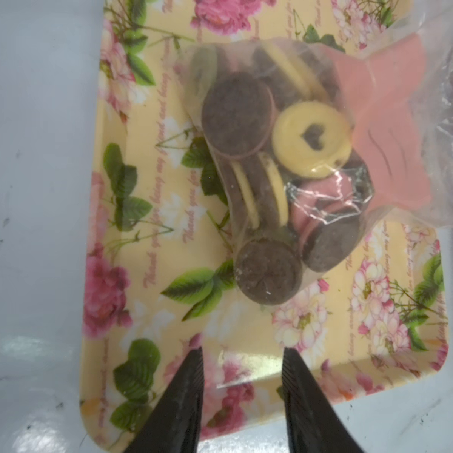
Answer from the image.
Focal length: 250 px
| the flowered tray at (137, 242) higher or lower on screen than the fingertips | Higher. |
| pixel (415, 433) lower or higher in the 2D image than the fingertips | Lower. |
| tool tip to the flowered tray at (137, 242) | 67 mm. |
